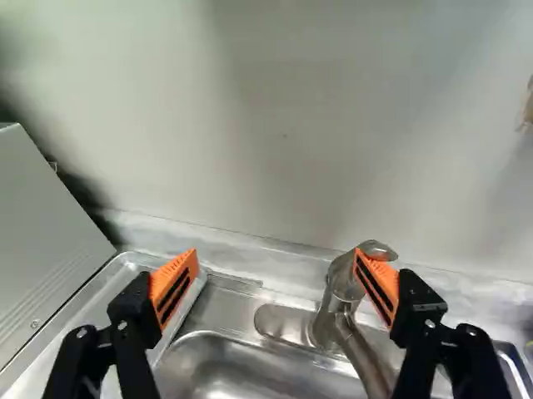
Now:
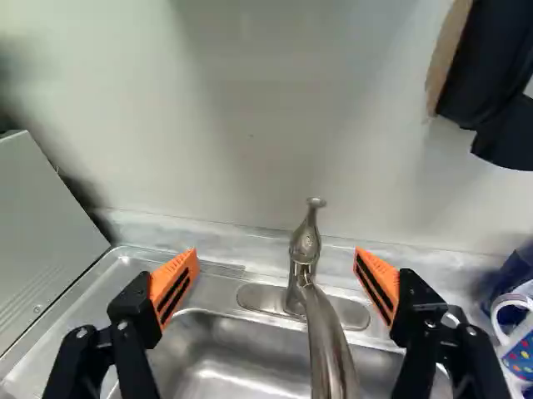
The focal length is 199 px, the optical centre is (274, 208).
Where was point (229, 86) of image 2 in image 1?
[261, 72]
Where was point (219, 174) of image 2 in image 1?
[240, 180]
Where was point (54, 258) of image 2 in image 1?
[52, 268]
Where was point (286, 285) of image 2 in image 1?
[313, 310]
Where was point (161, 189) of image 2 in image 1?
[171, 192]
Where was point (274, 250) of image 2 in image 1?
[297, 268]
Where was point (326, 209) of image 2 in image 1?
[367, 227]
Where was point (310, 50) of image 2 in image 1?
[379, 22]
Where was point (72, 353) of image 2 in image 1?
on the gripper
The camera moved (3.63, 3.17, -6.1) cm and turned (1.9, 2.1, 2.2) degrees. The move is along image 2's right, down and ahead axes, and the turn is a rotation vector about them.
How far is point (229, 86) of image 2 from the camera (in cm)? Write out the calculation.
In image 1: (261, 72)
Lens distortion: small
With the camera's turn undone = (261, 72) rotated by (-1.9, -2.1, -2.2) degrees = (249, 82)
Shift in x = 249 - 229 = 20 px
Pixels from centre = 249 - 274 = -25 px
Depth = (focal length * move right - pixels from centre * move ahead) / shift = (199 * 3.63 - (-25) * (-6.1)) / 20 = (722.37 - 152.5) / 20 = 569.87 / 20 = 28.5 cm
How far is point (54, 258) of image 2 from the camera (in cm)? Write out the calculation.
In image 1: (52, 268)
Lens distortion: too large to triangulate
Estimated depth: about 38.0 cm
